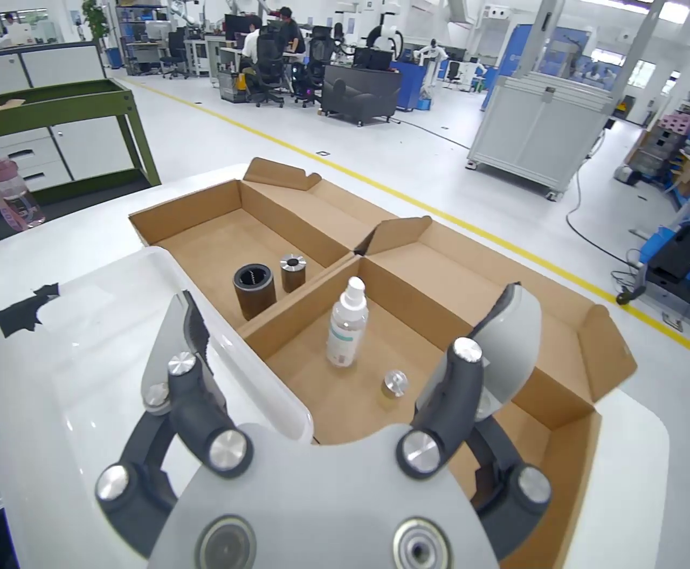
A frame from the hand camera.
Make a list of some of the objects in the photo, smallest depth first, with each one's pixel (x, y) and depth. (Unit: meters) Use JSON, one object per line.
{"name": "clear spray bottle", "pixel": [349, 315], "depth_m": 0.257}
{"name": "small metal cylinder", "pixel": [395, 383], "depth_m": 0.267}
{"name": "small metal cylinder", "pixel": [254, 283], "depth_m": 0.354}
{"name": "open cardboard box", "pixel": [428, 283], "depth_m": 0.368}
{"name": "small metal cylinder", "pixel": [293, 267], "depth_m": 0.375}
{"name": "open cardboard box", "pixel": [277, 210], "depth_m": 0.480}
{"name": "green metal cart", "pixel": [61, 208], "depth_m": 0.824}
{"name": "white metal cabinet", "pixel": [95, 147], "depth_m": 1.539}
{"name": "black office chair", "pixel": [267, 77], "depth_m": 3.695}
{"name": "green potted plant", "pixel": [94, 15], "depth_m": 3.797}
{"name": "black office chair", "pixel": [308, 78], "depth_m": 3.817}
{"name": "black office chair", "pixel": [177, 49], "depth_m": 4.415}
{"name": "black office chair", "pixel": [453, 77], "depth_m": 4.984}

